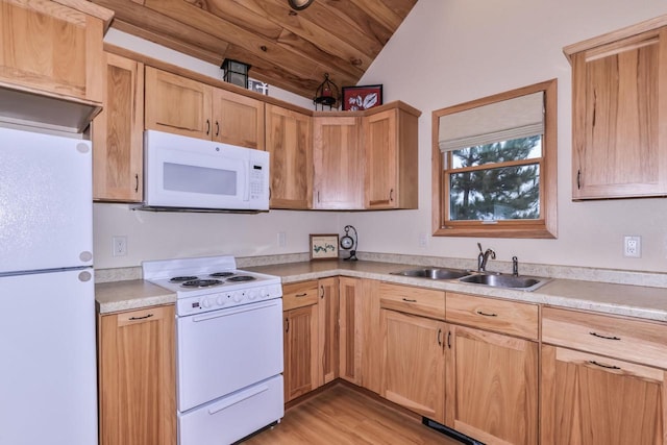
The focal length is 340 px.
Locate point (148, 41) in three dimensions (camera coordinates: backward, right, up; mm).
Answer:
(-2229, -1219, 1195)

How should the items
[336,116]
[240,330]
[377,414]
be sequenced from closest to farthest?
[240,330]
[377,414]
[336,116]

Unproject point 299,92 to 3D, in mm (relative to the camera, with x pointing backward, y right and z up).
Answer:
(-3107, -311, 1197)

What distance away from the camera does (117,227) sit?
6.84ft

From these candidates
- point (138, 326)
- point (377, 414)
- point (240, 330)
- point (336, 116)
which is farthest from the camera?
point (336, 116)

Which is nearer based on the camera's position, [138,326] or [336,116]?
[138,326]

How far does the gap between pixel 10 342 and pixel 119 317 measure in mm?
377

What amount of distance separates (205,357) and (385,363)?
1.17 m

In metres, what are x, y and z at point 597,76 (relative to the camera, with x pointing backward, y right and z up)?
(-1.70, 1.32, 0.73)

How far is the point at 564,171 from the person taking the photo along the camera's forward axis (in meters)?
2.08

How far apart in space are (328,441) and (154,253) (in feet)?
5.25

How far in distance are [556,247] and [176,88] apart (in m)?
2.53

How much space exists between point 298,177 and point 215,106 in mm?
804

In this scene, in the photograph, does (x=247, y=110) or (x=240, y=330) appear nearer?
(x=240, y=330)

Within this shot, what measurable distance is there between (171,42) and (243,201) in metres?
1.19

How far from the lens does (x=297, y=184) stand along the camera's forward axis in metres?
2.70

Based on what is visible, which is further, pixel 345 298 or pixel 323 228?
pixel 323 228

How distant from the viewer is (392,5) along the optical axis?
9.07ft

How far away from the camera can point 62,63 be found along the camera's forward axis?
1.45m

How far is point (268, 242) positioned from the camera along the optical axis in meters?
2.87

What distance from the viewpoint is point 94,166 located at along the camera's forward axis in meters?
1.75

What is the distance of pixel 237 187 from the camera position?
2.22 m

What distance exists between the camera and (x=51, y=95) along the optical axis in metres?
1.42
